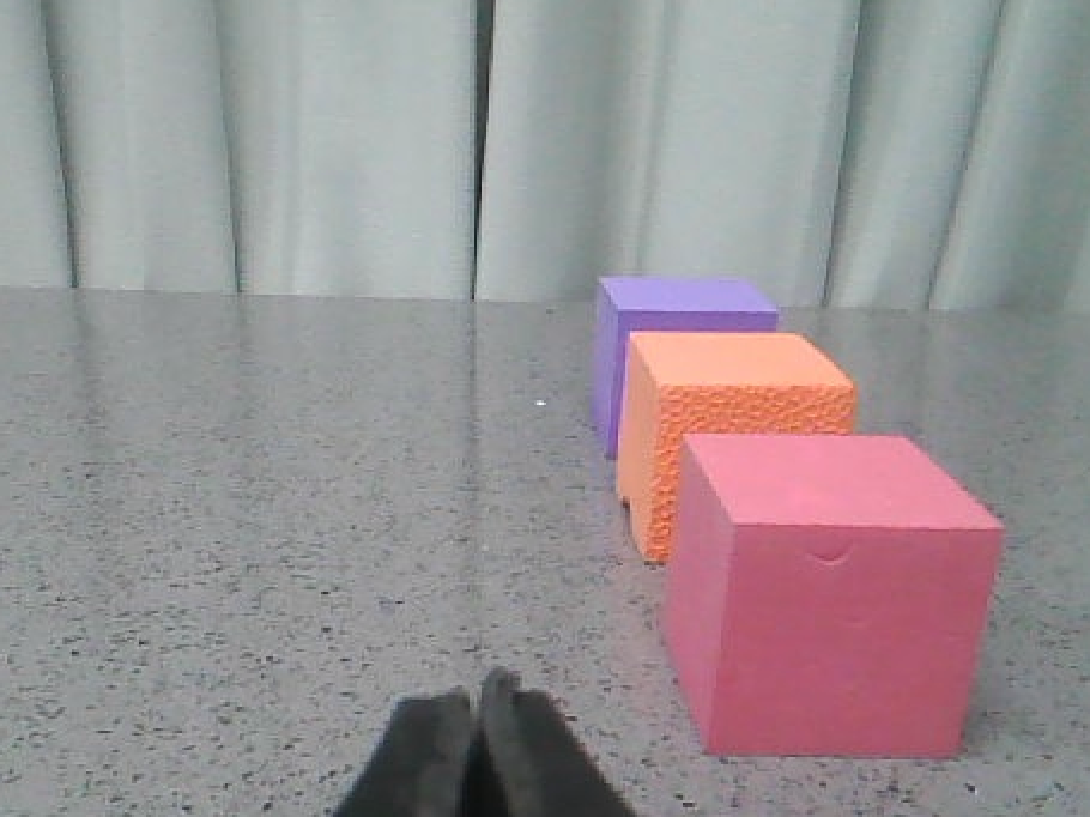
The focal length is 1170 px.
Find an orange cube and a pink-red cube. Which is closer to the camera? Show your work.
Orange cube: pixel (691, 384), depth ≈ 35.3 cm
Pink-red cube: pixel (834, 559), depth ≈ 25.8 cm
Comparison: 25.8 < 35.3
Closer to the camera: pink-red cube
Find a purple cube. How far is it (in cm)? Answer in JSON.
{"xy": [631, 303], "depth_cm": 45.0}
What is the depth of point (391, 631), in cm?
32.9
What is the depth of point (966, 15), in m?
0.654
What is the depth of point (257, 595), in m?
0.349
